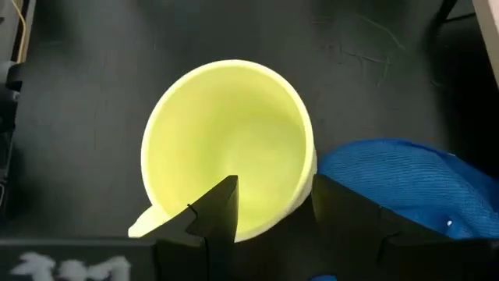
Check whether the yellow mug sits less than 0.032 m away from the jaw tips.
no
